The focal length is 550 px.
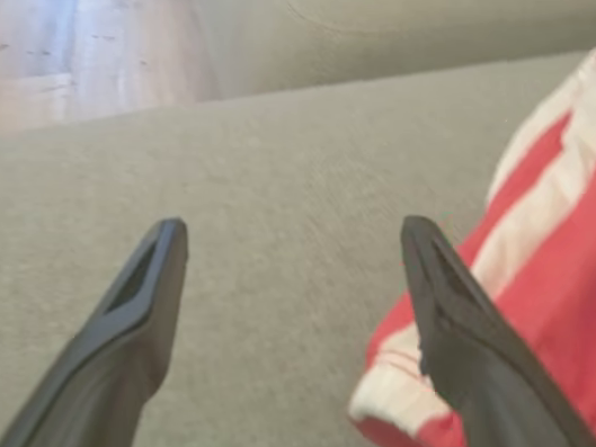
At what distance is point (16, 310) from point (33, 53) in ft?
3.537

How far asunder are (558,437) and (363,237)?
0.506ft

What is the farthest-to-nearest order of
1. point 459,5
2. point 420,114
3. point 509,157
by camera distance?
point 459,5 > point 420,114 > point 509,157

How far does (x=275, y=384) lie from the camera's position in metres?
0.170

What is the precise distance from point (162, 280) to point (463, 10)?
48.3 cm

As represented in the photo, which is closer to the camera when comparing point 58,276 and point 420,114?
point 58,276

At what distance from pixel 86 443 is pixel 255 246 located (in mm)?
151

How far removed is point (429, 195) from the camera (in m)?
0.235

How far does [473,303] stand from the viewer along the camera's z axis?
84 millimetres

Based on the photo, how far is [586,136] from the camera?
21.8 cm

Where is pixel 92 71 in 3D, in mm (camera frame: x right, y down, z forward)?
(-403, -299, 1057)

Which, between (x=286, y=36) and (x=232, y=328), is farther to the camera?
(x=286, y=36)

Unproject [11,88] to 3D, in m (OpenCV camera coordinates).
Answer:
(-0.533, -0.252, 0.997)

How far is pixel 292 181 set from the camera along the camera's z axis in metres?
0.245

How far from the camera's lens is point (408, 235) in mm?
102

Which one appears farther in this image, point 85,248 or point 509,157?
point 509,157

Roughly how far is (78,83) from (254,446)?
3.294 ft

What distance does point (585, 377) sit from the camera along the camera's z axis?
0.401 ft

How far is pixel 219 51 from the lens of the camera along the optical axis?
74.0 centimetres

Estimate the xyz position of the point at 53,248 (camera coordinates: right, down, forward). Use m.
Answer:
(-0.096, 0.010, 0.215)

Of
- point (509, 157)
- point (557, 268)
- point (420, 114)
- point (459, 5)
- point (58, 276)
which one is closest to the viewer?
point (557, 268)

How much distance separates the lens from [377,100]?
31.2 centimetres

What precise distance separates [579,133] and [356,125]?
10.7 centimetres
